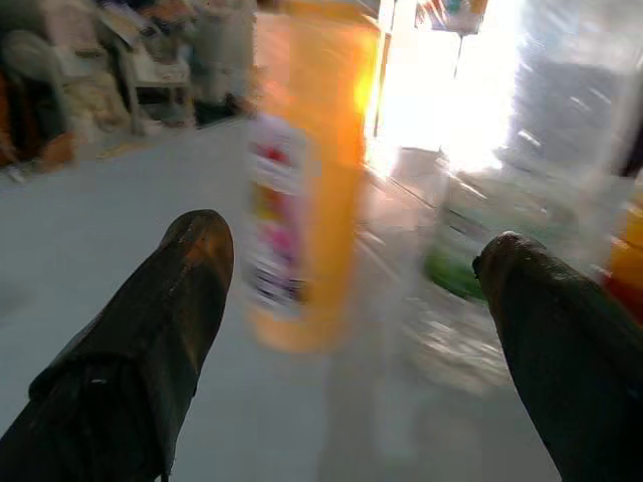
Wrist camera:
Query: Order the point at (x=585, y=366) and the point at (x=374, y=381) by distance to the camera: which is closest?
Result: point at (x=585, y=366)
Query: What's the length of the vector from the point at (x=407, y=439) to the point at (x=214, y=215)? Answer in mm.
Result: 121
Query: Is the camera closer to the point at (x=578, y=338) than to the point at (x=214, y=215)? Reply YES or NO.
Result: YES
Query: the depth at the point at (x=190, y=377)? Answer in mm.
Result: 73
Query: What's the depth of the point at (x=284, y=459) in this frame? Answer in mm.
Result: 145
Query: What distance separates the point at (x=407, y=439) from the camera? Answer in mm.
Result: 159
